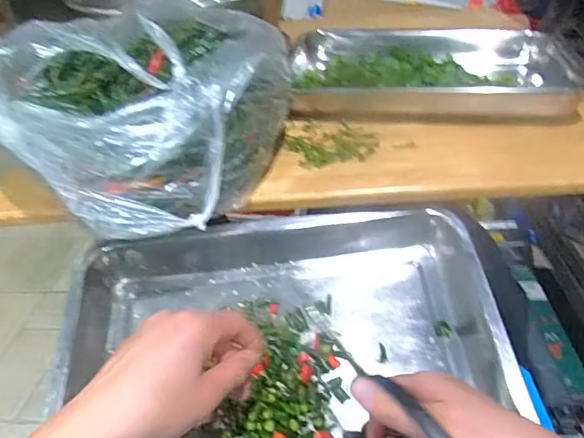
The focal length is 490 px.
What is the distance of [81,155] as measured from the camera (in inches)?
16.36

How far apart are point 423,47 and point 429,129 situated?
0.931 feet

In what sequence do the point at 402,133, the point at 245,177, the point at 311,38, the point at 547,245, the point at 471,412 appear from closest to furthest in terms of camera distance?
the point at 471,412
the point at 245,177
the point at 402,133
the point at 311,38
the point at 547,245

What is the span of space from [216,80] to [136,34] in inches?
5.77

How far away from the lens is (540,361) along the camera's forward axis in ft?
3.269

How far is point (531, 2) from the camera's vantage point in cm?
145.6

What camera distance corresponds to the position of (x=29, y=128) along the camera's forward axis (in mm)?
423

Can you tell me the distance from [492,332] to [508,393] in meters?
0.051

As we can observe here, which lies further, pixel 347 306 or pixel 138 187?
pixel 347 306

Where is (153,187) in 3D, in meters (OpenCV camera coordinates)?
(-0.123, -0.027, 0.434)

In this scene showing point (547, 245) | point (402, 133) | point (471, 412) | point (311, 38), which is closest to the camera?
point (471, 412)

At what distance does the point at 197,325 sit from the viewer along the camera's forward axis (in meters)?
0.318

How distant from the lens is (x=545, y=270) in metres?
1.295

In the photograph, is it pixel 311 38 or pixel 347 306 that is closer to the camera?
pixel 347 306

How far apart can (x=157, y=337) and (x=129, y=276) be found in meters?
0.228

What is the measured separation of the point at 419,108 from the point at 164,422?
1.565 feet

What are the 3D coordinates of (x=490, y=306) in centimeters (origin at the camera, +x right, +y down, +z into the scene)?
(17.8, 7.9, 43.8)

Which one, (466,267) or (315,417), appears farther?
(466,267)

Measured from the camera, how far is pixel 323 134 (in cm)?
58.7

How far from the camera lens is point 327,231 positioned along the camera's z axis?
570mm

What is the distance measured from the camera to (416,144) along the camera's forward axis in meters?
0.551

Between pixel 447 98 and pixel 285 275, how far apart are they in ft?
0.986

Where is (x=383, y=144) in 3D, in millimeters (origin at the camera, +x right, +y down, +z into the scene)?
(103, -84, 556)
